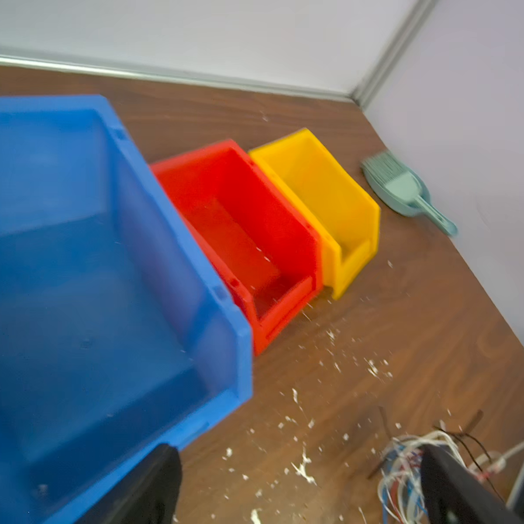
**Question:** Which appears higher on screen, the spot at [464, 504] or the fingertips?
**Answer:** The fingertips

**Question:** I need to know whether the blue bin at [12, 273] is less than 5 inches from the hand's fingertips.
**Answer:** No

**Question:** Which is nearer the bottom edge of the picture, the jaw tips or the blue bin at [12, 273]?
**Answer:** The jaw tips

